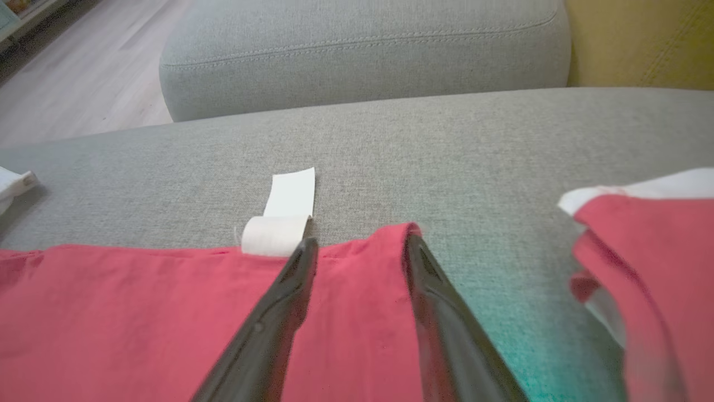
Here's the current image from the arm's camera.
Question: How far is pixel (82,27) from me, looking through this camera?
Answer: 162.4 cm

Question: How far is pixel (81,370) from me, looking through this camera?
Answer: 9.9 cm

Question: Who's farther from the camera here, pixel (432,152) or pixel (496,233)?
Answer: pixel (432,152)

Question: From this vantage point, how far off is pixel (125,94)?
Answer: 103.5 cm

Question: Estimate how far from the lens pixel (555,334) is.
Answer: 9.3 cm

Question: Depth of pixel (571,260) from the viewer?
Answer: 10.6 cm

